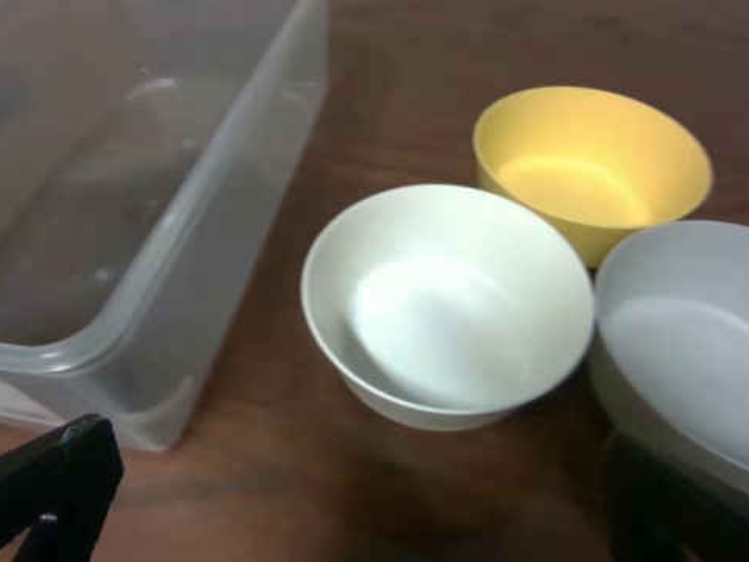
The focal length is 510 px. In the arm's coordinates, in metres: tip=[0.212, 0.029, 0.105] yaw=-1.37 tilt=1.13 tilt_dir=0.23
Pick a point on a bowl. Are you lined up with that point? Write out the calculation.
Bowl: pixel (448, 294)
Where the gripper would land if it went straight down: below the picture
Gap right in the picture ≈ 0.040 m
Gap up in the picture ≈ 0.128 m
Picture right, in the arm's axes = (cos(yaw), sin(yaw)) = (cos(-1.37), sin(-1.37)) = (0.199, -0.980)
Picture up, in the arm's axes = (-sin(yaw), cos(yaw)) = (0.980, 0.199)
Move = gap right × picture right + gap up × picture up = 0.040 × (0.199, -0.980) + 0.128 × (0.980, 0.199) = (0.133, -0.014) m
Target = tip + move = (0.212, 0.029) + (0.133, -0.014) = (0.345, 0.015) m
Length of the move = √(0.133² + (-0.014)²) = 0.134 m
Lined up (within 0.02 m)? 0.134 ≥ 0.02, so no
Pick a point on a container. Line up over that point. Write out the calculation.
Container: pixel (56, 264)
Where the gripper would land if it went straight down: below the picture
Gap right in the picture ≈ -0.177 m
Gap up in the picture ≈ 0.154 m
Picture right, in the arm's axes = (cos(yaw), sin(yaw)) = (cos(-1.37), sin(-1.37)) = (0.199, -0.980)
Picture up, in the arm's axes = (-sin(yaw), cos(yaw)) = (0.980, 0.199)
Move = gap right × picture right + gap up × picture up = -0.177 × (0.199, -0.980) + 0.154 × (0.980, 0.199) = (0.116, 0.204) m
Target = tip + move = (0.212, 0.029) + (0.116, 0.204) = (0.328, 0.233) m
Length of the move = √(0.116² + 0.204²) = 0.235 m
Lined up before moving (within 0.02 m)? 0.235 ≥ 0.02, so no
